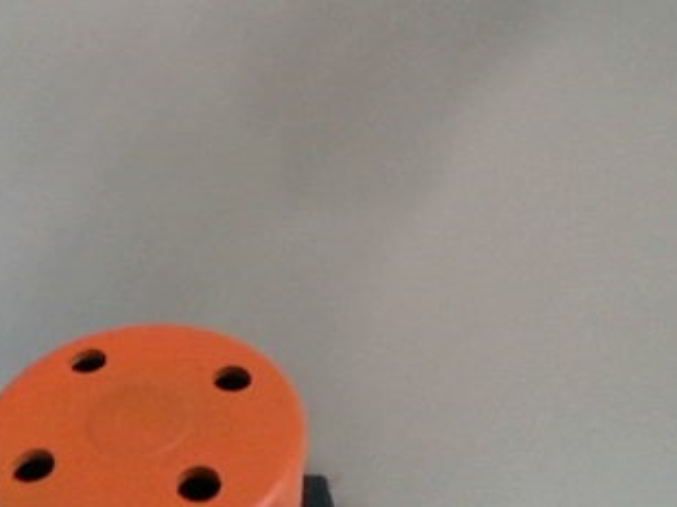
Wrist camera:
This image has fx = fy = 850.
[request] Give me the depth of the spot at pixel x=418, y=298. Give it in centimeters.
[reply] about 29.6 cm
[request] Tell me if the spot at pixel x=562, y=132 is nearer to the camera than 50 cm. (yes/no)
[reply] yes
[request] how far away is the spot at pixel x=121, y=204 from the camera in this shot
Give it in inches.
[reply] about 10.3 in
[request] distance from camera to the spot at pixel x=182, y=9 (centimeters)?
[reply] about 23.8 cm
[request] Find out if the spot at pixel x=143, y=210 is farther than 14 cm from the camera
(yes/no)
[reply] yes
